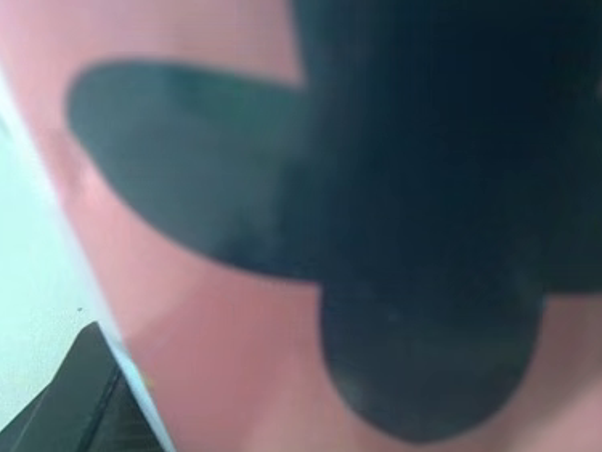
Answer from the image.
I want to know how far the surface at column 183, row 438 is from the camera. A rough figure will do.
about 0.06 m

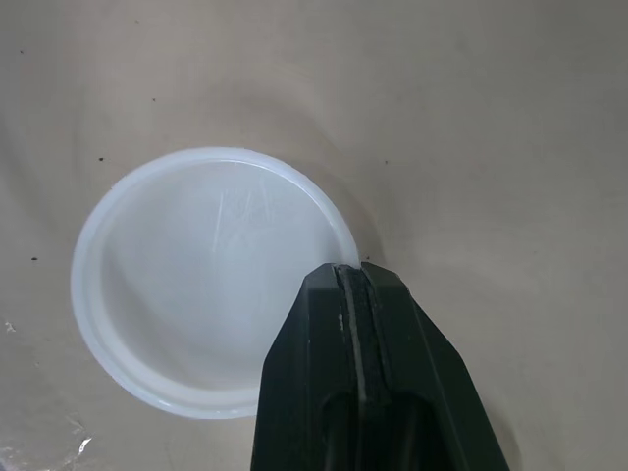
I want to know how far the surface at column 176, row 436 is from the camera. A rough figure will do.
about 0.10 m

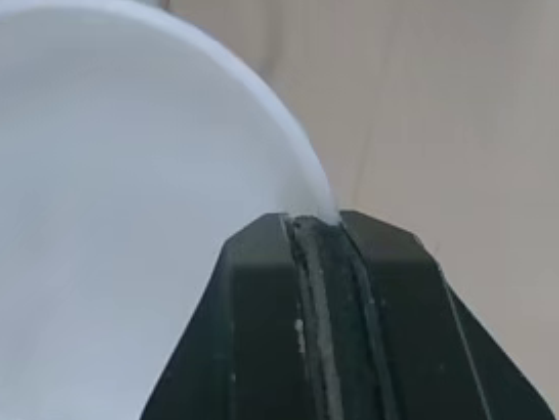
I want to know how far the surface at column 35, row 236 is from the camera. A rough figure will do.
about 0.11 m

